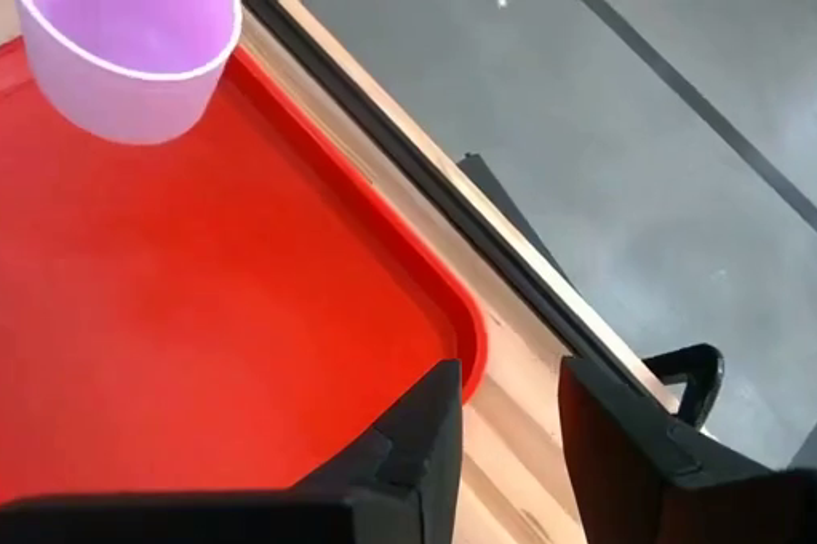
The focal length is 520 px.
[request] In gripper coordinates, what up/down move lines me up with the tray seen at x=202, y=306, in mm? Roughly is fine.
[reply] down: 99 millimetres
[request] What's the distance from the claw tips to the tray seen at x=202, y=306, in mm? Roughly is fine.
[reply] 361 millimetres
